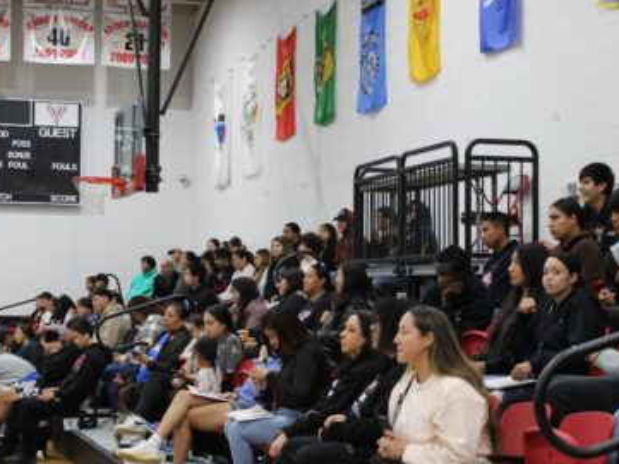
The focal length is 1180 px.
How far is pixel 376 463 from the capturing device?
14.3 feet

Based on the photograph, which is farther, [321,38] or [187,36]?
[187,36]

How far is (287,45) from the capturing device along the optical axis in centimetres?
1401

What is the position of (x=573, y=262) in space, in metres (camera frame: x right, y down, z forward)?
(1.13, 0.13, 5.05)

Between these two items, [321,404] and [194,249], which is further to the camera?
[194,249]

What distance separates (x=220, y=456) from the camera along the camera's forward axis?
755 centimetres

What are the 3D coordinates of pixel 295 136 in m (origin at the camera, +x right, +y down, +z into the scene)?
(-0.16, -1.12, 13.69)

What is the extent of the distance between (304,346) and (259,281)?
5754 millimetres

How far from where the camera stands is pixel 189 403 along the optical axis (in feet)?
23.4

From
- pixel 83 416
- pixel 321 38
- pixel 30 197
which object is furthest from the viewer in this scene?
pixel 30 197

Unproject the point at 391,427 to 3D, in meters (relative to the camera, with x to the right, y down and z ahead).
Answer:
(0.32, 0.76, 4.60)

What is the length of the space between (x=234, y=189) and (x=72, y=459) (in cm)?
688

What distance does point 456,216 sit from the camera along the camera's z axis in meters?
7.80

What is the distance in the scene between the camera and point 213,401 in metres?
7.16

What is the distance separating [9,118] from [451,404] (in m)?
14.8

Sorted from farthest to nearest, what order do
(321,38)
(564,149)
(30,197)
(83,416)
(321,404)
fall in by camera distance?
(30,197), (321,38), (83,416), (564,149), (321,404)

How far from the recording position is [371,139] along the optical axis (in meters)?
11.5

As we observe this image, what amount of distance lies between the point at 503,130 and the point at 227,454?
3303mm

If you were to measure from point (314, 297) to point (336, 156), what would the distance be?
15.0ft

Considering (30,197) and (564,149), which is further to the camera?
(30,197)

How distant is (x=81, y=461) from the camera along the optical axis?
9726mm

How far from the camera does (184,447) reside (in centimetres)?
691

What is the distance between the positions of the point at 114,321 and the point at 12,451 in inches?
106
